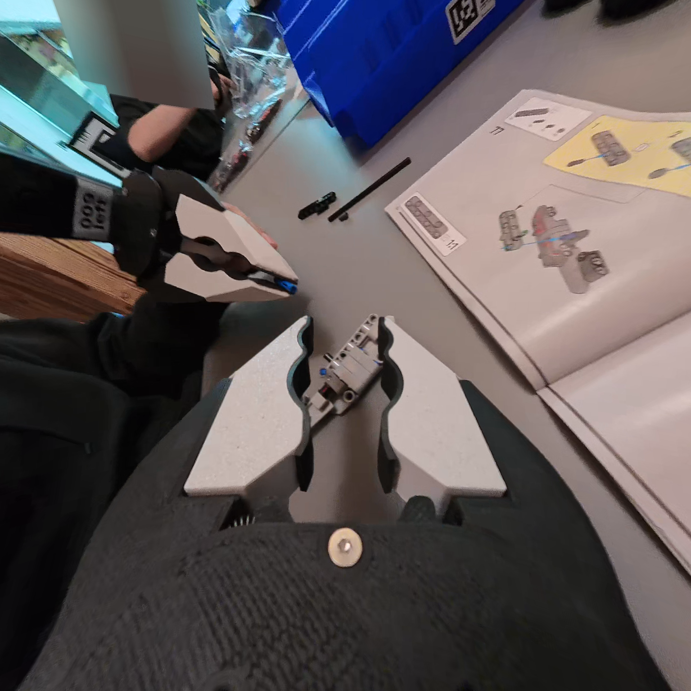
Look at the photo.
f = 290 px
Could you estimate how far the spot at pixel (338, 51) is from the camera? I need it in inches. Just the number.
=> 9.9
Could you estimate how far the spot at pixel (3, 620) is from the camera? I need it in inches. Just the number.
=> 7.2
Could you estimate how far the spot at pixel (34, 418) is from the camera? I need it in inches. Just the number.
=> 10.3
